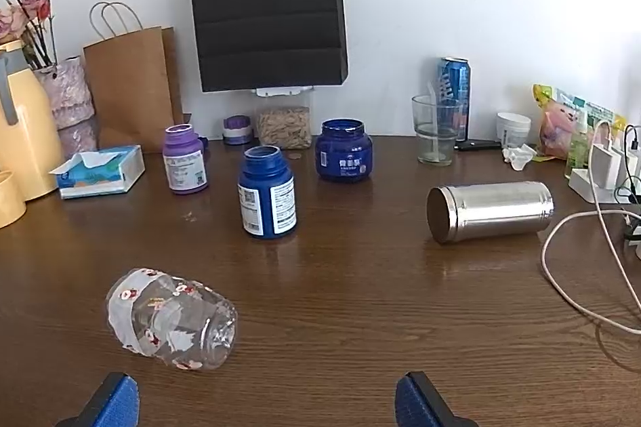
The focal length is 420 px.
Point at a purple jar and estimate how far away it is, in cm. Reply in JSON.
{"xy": [185, 169], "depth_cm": 60.0}
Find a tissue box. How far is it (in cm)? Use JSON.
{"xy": [95, 172], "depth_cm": 63.6}
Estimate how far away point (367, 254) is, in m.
0.44
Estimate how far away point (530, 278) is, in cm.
37.6
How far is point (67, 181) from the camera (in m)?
0.65
